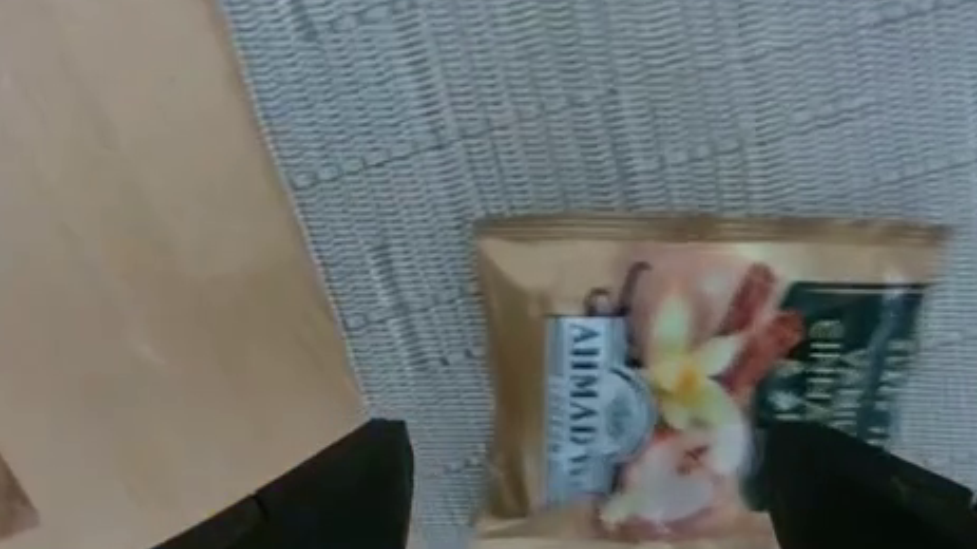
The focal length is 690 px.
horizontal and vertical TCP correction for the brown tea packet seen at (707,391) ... 2 centimetres to the right; 0 centimetres up
